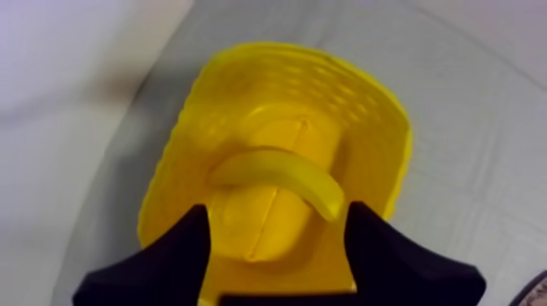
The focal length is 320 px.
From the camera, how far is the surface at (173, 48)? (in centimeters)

around 38.9 cm

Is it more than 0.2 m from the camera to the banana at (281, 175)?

yes

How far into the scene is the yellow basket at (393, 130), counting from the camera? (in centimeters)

around 26.1 cm

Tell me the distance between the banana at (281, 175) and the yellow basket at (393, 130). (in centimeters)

around 11.7 cm

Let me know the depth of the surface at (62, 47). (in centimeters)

around 24.7 cm

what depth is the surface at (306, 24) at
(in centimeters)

around 37.9 cm

